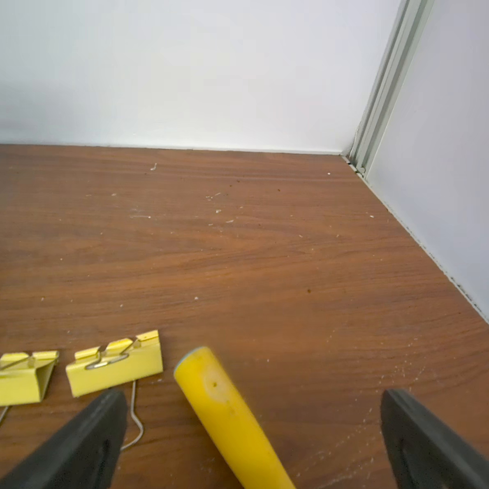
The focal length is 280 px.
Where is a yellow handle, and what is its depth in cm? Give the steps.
Location: (214, 398)
Endpoints: (213, 441), (254, 416)
Span in pixels = √((254 − 213)² + (441 − 416)²) = 48 px
Real span ≈ 2.4 cm
Distance from the camera = focal length × real span ÷ span in pixels = 280 × 2.4 ÷ 48 = 14.0 cm
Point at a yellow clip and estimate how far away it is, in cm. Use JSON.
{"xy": [129, 360], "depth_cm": 17.2}
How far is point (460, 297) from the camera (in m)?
0.268
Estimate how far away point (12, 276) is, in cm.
22.5
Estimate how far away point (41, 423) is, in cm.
15.4
